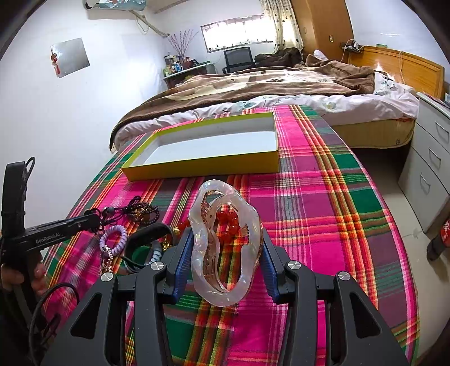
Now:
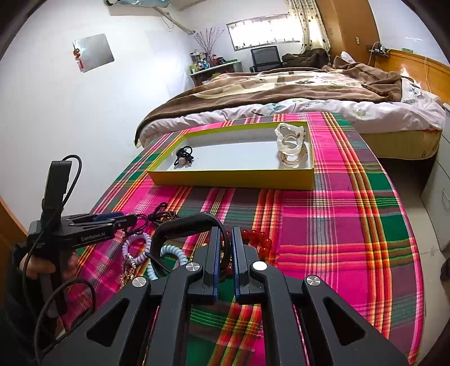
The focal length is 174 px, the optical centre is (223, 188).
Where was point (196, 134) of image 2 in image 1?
[168, 131]
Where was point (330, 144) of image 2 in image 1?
[296, 132]
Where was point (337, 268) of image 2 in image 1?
[309, 240]
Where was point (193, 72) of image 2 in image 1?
[166, 75]
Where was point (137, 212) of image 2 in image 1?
[113, 207]
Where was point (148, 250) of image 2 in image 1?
[123, 240]
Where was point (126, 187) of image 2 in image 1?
[101, 187]
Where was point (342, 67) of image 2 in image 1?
[315, 64]
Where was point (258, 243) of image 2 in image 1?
[227, 223]
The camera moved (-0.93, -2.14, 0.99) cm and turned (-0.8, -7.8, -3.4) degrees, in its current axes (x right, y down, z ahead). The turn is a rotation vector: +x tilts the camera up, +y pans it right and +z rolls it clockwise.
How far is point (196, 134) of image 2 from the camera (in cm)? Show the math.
Same point in image 1: (168, 131)
Lens distortion: too large to triangulate
Depth by eye ≈ 38.6 cm
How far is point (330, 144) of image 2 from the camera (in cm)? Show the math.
Same point in image 1: (296, 132)
Lens distortion: too large to triangulate
Depth by eye ≈ 26.1 cm
